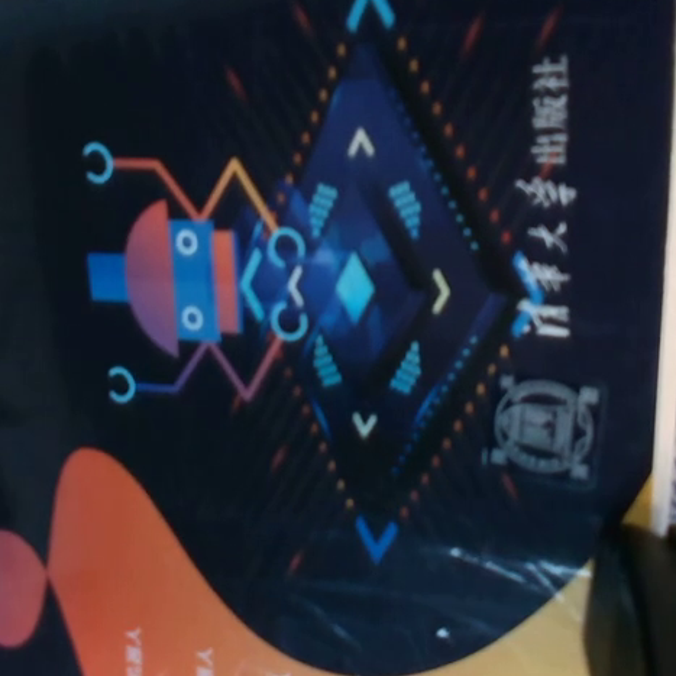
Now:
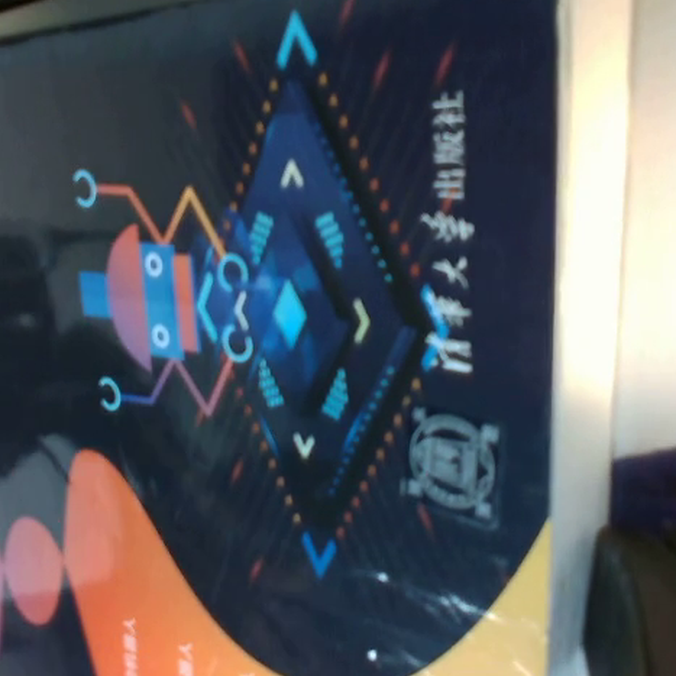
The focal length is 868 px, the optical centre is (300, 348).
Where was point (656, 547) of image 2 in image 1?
on the gripper
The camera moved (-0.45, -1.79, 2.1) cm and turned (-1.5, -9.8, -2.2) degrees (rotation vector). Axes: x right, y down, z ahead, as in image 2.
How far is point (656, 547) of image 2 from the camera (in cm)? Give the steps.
Match in image 1: it moves with the camera, so can't triangulate
Depth by eye ≈ 10.6 cm
